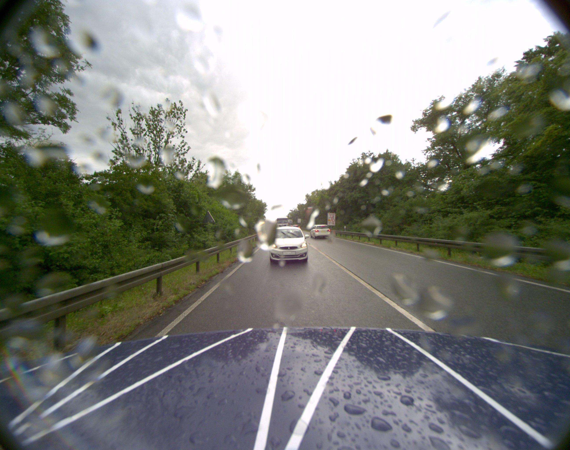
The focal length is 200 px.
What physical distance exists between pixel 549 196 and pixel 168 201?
16.2m

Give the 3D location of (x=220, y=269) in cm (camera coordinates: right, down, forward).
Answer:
(-245, 158, 751)

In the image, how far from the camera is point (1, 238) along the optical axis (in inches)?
132

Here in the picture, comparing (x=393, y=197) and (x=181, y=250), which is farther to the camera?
(x=393, y=197)

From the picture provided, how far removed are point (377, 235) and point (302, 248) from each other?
1054 cm

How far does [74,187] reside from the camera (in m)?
7.01

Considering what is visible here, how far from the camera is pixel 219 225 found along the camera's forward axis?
575 inches

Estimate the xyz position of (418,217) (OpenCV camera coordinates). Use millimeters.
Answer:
(9477, -708, 14365)

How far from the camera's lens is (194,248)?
1071 centimetres

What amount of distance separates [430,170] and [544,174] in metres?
18.0

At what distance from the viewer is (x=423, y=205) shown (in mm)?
14608

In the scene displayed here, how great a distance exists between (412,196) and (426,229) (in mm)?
4505

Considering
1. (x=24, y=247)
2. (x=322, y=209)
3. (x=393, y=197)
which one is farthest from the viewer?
(x=322, y=209)

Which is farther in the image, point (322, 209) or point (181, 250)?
point (322, 209)

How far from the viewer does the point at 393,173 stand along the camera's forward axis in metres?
22.7

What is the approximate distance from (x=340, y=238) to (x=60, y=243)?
70.2 ft

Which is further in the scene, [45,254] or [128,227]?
[128,227]

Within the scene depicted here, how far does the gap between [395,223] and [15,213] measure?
61.8 feet

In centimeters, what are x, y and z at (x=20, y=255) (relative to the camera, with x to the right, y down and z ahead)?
(-481, 51, 361)

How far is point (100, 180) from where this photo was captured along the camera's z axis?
7910 millimetres

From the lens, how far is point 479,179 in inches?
403

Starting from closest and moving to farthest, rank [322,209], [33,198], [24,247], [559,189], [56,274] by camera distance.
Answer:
[24,247] → [56,274] → [33,198] → [559,189] → [322,209]

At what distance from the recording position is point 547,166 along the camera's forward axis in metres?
8.37
